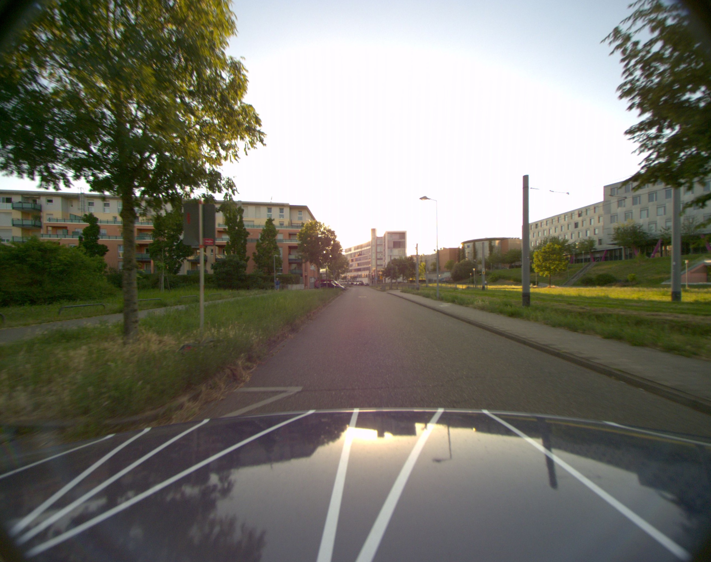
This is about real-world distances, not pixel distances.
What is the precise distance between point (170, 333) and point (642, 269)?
78461mm

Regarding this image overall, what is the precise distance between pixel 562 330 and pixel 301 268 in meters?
46.2

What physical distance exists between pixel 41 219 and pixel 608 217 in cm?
12618

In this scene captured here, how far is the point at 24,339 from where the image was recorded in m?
6.44

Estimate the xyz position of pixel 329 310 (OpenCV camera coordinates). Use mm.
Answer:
(-1554, 1534, 14228)

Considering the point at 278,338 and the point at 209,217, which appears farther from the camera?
the point at 278,338

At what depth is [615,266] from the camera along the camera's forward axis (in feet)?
193

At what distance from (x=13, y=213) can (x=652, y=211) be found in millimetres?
132609

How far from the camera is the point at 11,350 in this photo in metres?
4.81

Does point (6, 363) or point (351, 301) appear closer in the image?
point (6, 363)

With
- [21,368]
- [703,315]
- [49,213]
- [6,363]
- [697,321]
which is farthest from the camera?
[49,213]

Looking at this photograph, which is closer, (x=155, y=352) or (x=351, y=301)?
(x=155, y=352)

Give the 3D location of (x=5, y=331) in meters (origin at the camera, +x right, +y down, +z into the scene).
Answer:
(-10.05, 1.35, 7.15)

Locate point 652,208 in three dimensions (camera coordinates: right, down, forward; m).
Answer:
(72.66, -18.55, 61.37)

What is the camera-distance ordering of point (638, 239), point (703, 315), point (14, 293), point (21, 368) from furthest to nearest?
point (638, 239) → point (14, 293) → point (703, 315) → point (21, 368)

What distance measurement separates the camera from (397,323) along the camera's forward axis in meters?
9.63

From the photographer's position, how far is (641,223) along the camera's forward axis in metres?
63.0

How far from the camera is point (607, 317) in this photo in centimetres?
874

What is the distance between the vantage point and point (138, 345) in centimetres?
516

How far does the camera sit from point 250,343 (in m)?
5.39

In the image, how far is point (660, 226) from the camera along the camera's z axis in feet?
198

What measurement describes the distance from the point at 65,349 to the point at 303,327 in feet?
18.8

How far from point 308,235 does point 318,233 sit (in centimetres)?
125
